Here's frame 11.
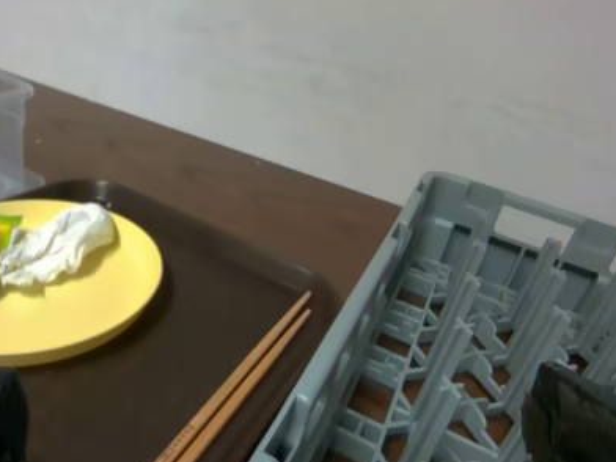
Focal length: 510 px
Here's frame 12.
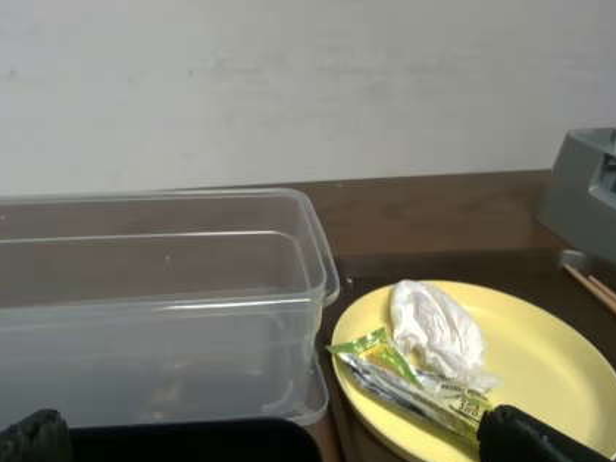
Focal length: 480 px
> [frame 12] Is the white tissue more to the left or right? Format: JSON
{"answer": "right"}
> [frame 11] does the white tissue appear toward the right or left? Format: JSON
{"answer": "left"}
